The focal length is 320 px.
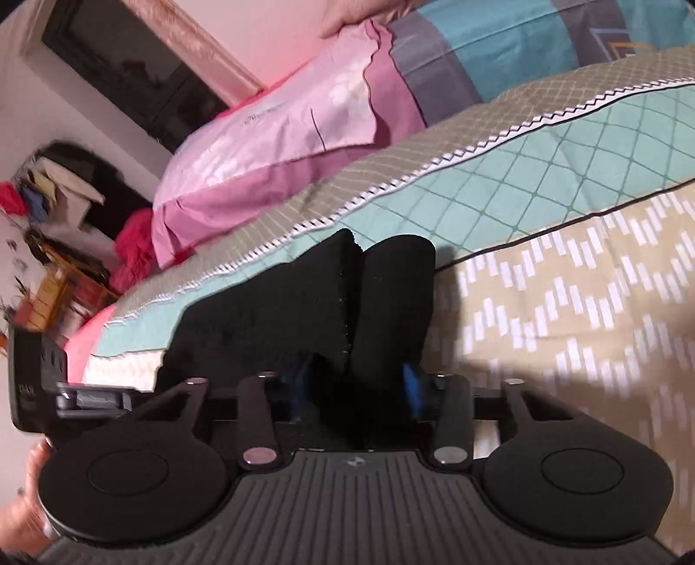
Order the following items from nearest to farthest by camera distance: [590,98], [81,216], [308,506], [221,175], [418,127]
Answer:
[308,506]
[590,98]
[418,127]
[221,175]
[81,216]

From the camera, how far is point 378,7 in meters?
0.663

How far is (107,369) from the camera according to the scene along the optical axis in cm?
53.0

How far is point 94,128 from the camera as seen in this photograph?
1.358 m

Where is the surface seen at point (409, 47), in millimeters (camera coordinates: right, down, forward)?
(121, -490, 530)

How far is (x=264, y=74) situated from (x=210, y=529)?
1542 mm

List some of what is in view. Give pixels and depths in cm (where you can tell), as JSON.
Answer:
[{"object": "pink pillow", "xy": [269, 144], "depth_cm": 74.4}, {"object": "bed", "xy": [565, 304], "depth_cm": 12.6}, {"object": "pants", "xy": [304, 313]}]

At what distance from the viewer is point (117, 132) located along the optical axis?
1480 millimetres

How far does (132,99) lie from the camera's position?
1.420 m

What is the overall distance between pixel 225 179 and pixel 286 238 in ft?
2.203

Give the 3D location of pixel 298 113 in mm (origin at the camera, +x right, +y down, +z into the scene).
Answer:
(-124, -404, 684)

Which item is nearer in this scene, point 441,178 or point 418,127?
point 441,178

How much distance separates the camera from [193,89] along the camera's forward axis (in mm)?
1395

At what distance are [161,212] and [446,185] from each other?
117.5 cm

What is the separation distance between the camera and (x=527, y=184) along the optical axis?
0.165 metres

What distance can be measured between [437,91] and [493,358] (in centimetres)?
61.5

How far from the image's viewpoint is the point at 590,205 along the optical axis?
134mm

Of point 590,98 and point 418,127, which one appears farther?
point 418,127
